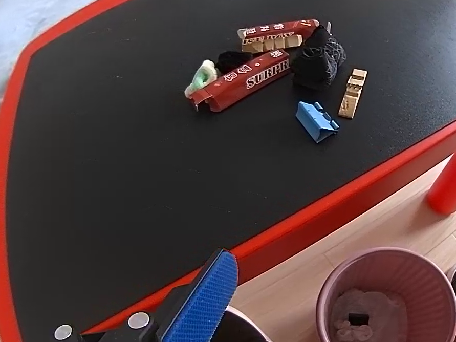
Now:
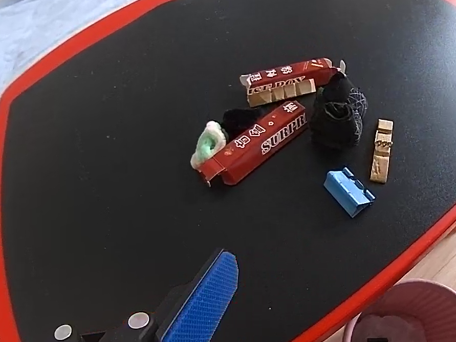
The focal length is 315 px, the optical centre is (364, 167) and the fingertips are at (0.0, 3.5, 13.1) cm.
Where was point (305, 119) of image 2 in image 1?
[288, 64]
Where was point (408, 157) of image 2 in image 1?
[379, 102]
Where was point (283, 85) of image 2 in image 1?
[274, 38]
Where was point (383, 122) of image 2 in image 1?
[357, 70]
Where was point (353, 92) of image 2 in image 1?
[331, 42]
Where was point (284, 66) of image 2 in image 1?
[277, 23]
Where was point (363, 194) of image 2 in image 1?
[329, 124]
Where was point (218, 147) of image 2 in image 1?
[210, 80]
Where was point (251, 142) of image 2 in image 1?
[238, 77]
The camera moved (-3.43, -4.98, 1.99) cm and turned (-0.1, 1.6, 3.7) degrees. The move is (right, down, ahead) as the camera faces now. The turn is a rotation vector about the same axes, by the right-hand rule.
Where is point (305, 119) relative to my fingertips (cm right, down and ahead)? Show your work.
Match in image 1: (288, 64)
Lens distortion: too large to triangulate
Depth ≈ 24.6 cm
Right of the camera = (x - centre x) * depth / focal length = (305 - 364) * 24.6 / 315 = -4.6 cm
Down from the camera = (y - centre y) * depth / focal length = (119 - 167) * 24.6 / 315 = -3.7 cm
Offset = (right, down, depth) - fingertips = (-4.6, -3.7, 24.6) - (0.0, 3.5, 13.1) = (-4.6, -7.2, 11.5) cm
Between the fingers? no
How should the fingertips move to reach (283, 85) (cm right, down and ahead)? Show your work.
Match in image 1: (274, 38)
Lens distortion: too large to triangulate
Depth ≈ 26.0 cm
Right of the camera ≈ -7.0 cm
Down from the camera ≈ -7.1 cm
Offset = (right, down, depth) - fingertips = (-7.0, -7.1, 26.0) - (0.0, 3.5, 13.1) = (-7.0, -10.6, 12.9) cm
Between the fingers? no
